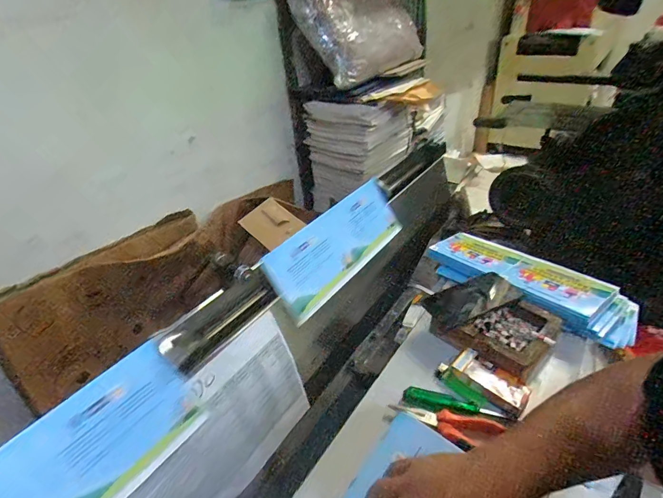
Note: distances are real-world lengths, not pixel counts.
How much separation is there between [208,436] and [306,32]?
3.387 ft

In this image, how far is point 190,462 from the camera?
1.537ft

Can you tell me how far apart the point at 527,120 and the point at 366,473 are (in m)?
1.542

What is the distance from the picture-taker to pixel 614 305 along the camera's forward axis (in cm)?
61.3

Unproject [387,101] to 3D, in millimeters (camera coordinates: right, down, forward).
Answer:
(165, -433, 1108)

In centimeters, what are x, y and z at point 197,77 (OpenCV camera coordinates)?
(-40.9, -52.3, 115.4)

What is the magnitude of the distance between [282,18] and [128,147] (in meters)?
0.653

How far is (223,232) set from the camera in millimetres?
1065

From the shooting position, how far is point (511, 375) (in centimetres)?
54.5

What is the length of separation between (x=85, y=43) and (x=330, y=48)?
701mm

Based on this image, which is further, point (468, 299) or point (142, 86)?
point (142, 86)

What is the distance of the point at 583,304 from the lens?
60.7 cm

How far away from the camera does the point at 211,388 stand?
46.7cm

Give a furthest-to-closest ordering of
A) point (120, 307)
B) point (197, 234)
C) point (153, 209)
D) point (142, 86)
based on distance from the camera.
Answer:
1. point (153, 209)
2. point (142, 86)
3. point (197, 234)
4. point (120, 307)

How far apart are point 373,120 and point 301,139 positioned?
245mm

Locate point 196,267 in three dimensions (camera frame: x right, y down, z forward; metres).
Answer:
(-0.359, 0.049, 1.001)

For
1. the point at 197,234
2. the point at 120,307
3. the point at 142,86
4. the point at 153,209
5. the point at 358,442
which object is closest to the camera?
the point at 358,442

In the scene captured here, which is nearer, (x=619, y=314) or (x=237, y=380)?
(x=237, y=380)

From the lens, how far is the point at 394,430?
0.498 m

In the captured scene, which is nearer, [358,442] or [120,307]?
[358,442]

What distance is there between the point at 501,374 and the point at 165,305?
800mm

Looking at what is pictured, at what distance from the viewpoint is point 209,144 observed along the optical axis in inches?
50.48

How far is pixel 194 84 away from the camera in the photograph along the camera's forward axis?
1.169 metres
